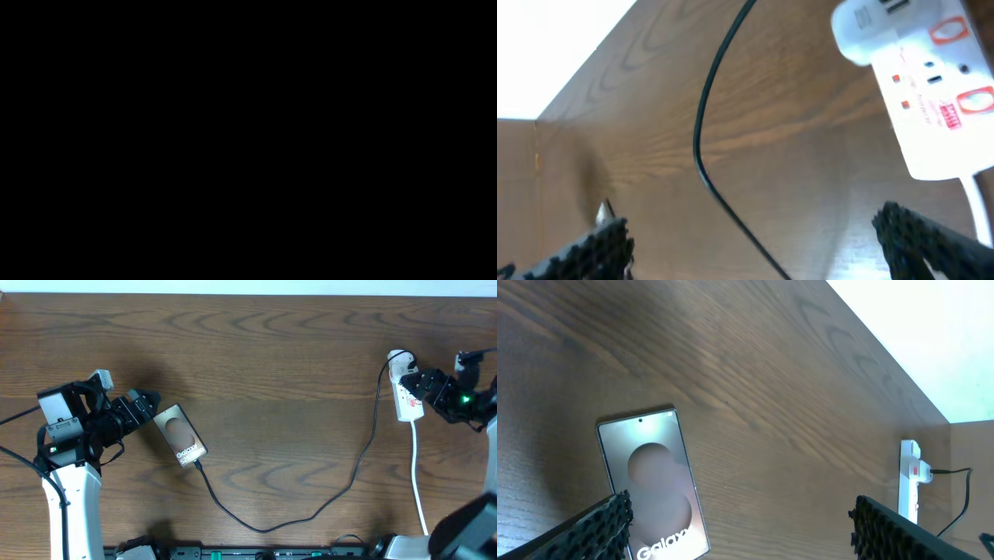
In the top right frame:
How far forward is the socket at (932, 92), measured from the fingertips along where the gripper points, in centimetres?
11 centimetres

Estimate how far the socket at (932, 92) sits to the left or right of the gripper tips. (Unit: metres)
right by 0.14 metres

